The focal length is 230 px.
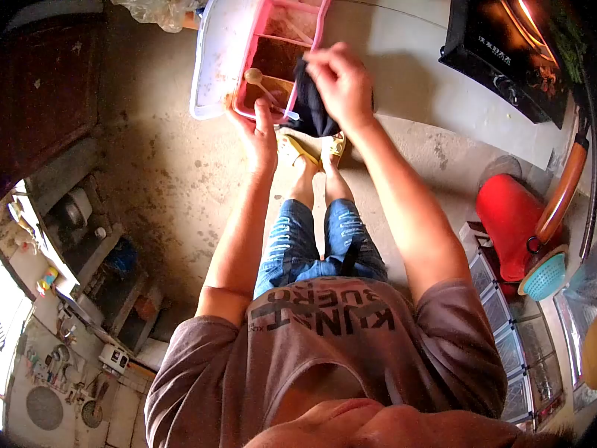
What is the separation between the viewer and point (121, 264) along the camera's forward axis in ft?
4.859

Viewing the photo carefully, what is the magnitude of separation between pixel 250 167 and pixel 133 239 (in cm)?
175.0

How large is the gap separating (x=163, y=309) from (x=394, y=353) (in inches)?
93.99

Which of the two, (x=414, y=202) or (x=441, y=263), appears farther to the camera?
(x=414, y=202)

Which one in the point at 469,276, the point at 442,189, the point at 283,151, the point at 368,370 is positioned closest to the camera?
the point at 368,370

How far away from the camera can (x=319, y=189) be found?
129.9 centimetres

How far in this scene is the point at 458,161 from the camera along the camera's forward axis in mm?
1041

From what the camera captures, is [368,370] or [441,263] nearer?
[368,370]

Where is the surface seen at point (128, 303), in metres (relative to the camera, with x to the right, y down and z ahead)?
(-1.533, 0.700, 1.562)

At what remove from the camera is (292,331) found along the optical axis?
0.221m

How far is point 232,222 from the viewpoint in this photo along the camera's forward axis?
1.111 feet

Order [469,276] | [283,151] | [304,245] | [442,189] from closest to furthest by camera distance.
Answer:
[469,276], [304,245], [283,151], [442,189]

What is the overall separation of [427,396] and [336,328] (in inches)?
5.29

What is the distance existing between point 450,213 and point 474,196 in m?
0.213

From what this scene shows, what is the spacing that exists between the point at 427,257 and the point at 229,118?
33.1 cm

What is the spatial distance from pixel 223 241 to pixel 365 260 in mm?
382

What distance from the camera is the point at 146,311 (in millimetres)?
1759

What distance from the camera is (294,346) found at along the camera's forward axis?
0.202m

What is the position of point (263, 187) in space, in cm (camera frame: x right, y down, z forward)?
(-5.2, -5.4, 33.3)

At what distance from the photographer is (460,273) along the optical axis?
23.1 cm

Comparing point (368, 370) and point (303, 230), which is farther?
point (303, 230)

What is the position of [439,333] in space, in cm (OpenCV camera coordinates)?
(14.7, 11.1, 18.6)

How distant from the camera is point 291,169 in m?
1.134
